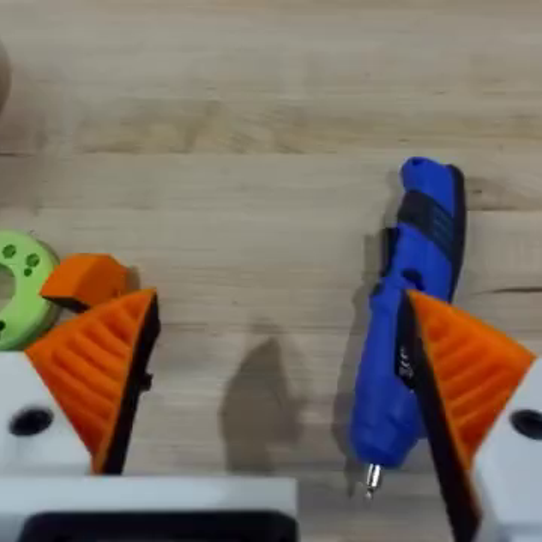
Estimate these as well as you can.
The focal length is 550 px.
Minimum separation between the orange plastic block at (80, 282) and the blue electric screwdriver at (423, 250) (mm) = 158 mm
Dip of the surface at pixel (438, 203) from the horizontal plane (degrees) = 3°
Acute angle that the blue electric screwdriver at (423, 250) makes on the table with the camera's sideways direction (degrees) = 75°
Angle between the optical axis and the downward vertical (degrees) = 14°
